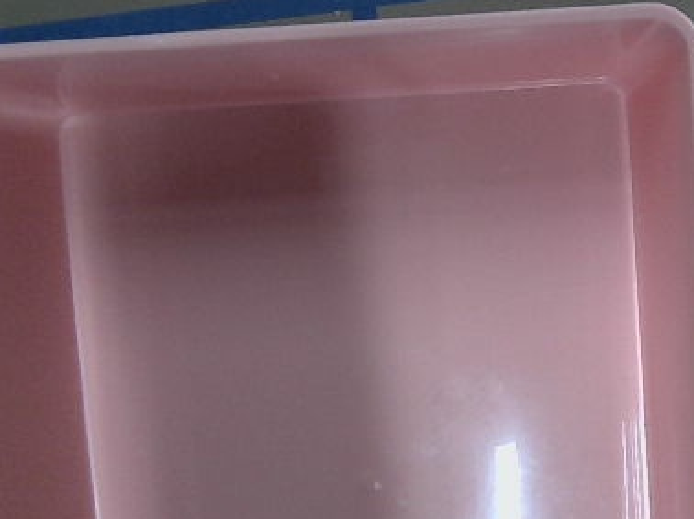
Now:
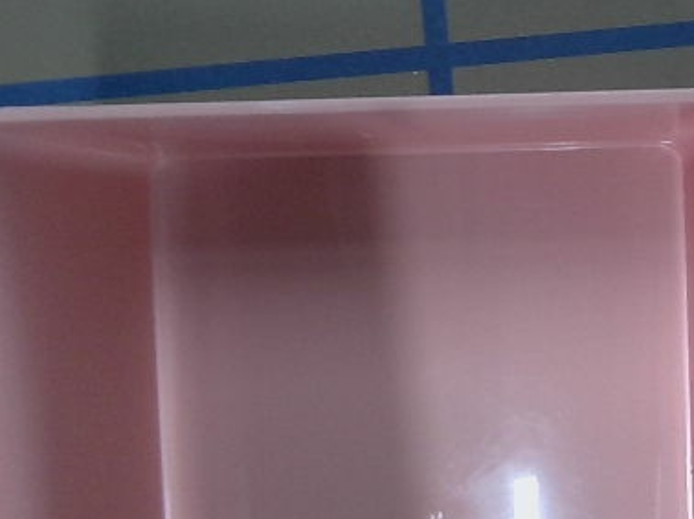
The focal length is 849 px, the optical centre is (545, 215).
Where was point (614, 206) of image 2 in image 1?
[557, 149]
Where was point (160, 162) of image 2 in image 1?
[69, 119]
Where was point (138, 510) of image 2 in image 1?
[66, 488]
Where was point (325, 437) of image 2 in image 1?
[263, 404]
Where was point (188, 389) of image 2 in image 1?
[114, 360]
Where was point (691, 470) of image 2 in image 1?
[648, 423]
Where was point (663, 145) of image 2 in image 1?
[604, 81]
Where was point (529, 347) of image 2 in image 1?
[473, 302]
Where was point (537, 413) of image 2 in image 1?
[484, 371]
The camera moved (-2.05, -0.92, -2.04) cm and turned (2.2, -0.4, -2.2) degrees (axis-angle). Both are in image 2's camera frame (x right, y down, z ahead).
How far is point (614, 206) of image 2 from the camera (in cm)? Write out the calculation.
Match in image 1: (557, 149)
Lens distortion: small
Without the rotation = (557, 149) rotated by (-2.2, 0.4, 2.2) degrees = (565, 182)
Shift in x = 565 - 614 = -49 px
Pixels from centre = 565 - 545 = 20 px
Depth = (focal length * move right - pixels from centre * move ahead) / shift = (849 * (-2.05) - 20 * (-2.04)) / (-49) = (-1740.45 - (-40.8)) / (-49) = -1699.65 / (-49) = 34.7 cm
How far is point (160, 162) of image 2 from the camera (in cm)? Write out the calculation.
Match in image 1: (69, 119)
Lens distortion: small
Without the rotation = (69, 119) rotated by (-2.2, 0.4, 2.2) degrees = (82, 134)
Shift in x = 82 - 160 = -78 px
Pixels from centre = 82 - 545 = -463 px
Depth = (focal length * move right - pixels from centre * move ahead) / shift = (849 * (-2.05) - (-463) * (-2.04)) / (-78) = (-1740.45 - 944.52) / (-78) = -2684.97 / (-78) = 34.4 cm
